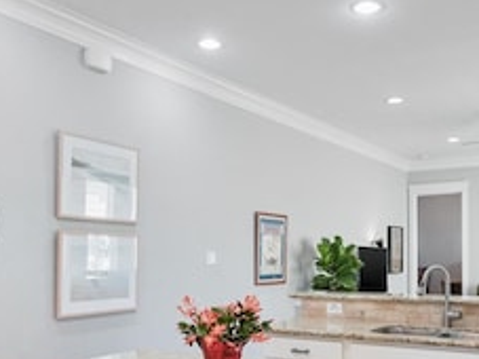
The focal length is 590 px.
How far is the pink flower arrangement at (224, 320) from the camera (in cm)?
202.7
